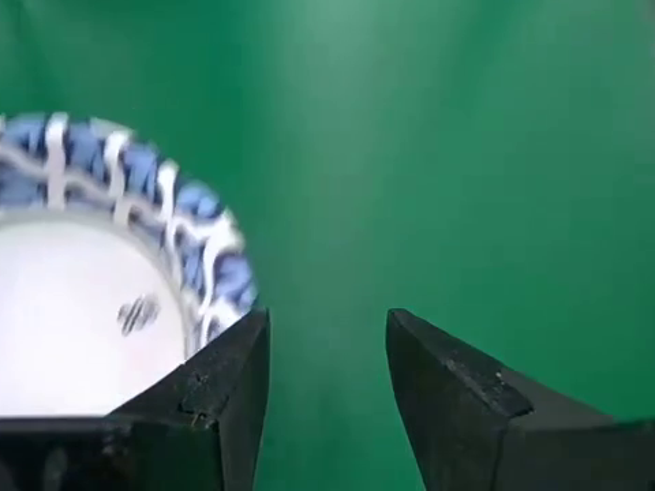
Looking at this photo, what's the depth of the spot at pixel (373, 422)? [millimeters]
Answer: 184 mm.
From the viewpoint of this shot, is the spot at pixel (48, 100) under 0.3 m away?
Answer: Yes.
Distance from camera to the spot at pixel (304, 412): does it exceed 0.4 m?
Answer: No.
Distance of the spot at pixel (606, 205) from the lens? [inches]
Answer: 9.3 in.
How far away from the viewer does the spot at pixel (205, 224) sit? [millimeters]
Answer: 163 mm.
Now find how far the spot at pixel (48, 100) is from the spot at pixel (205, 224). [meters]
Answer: 0.140 m.
